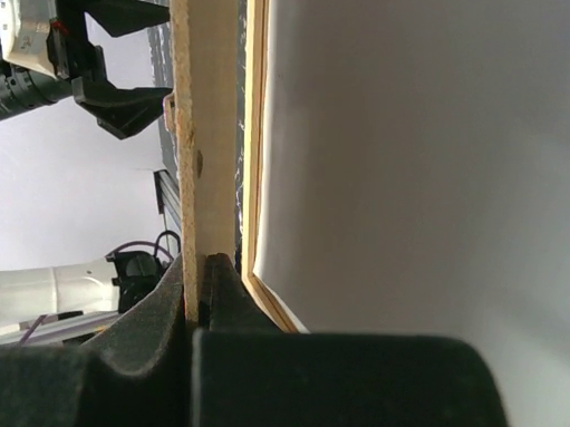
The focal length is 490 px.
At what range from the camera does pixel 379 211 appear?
0.309 meters

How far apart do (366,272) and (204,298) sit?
24.7 centimetres

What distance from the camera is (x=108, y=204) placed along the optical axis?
96.1 cm

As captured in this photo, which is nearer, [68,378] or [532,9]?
[68,378]

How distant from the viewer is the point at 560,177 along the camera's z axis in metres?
0.199

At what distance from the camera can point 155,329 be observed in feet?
0.268

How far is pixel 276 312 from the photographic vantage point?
47.7 centimetres

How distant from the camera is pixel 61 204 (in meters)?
0.918

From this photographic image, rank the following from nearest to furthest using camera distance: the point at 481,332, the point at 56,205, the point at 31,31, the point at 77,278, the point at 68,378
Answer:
the point at 68,378 < the point at 481,332 < the point at 31,31 < the point at 77,278 < the point at 56,205

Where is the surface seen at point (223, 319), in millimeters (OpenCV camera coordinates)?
(-12, 19, 89)

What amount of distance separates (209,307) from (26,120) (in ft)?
2.893

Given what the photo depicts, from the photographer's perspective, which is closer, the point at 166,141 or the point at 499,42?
the point at 499,42

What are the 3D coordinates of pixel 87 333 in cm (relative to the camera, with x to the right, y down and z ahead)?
(-36.8, 22.5, 86.4)

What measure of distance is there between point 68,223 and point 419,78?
85.8cm

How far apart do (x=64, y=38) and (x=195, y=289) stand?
40.0 centimetres

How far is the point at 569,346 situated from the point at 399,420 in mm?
213

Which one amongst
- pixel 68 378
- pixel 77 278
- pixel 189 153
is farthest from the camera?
pixel 77 278

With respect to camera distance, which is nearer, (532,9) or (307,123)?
(532,9)

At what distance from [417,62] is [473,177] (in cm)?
6.5

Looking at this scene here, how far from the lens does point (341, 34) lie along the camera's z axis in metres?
0.305

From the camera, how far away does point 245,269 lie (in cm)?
51.0

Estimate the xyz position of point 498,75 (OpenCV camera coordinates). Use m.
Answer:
(0.089, -0.058, 0.213)

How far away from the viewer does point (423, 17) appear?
0.243 m
